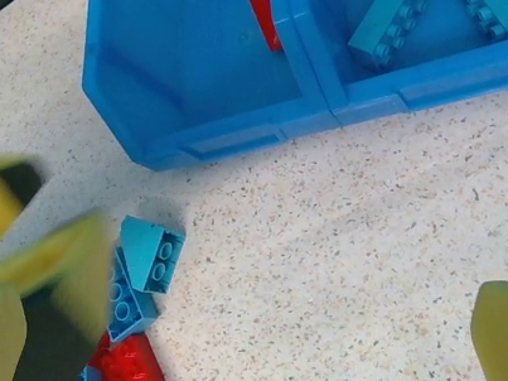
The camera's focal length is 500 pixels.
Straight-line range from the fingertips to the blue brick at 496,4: 289 mm.
